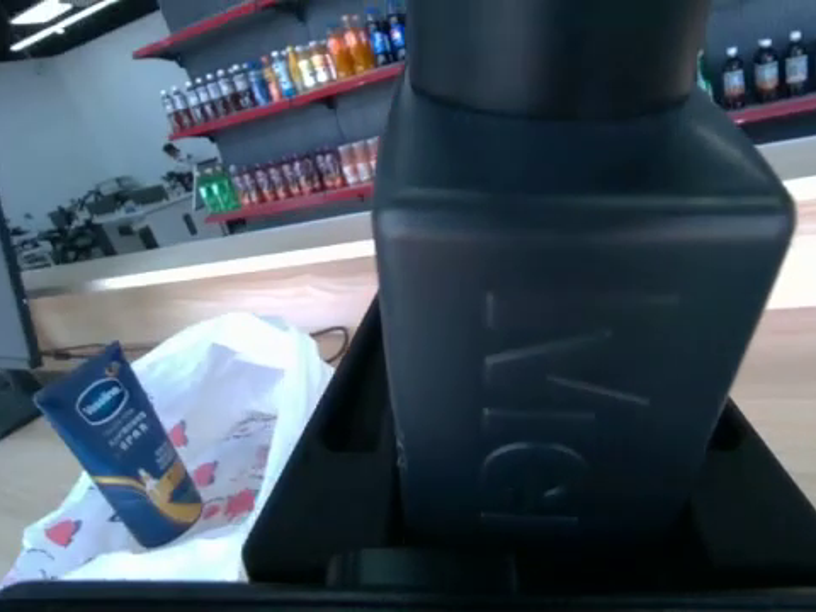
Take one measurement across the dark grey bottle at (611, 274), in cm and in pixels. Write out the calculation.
Real span ≈ 3.7 cm
Endpoints: (379, 274), (776, 274)
Span in pixels = 776 - 379 = 397 px
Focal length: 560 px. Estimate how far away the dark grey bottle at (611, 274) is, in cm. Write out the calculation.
Depth = focal length × real span / span in pixels = 560 × 3.7 / 397 = 5.2 cm
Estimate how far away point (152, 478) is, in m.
0.461
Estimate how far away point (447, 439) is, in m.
0.065
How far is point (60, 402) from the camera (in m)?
0.410
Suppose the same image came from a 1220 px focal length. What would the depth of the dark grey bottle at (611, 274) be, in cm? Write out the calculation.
Depth = focal length × real span / span in pixels = 1220 × 3.7 / 397 = 11.4 cm
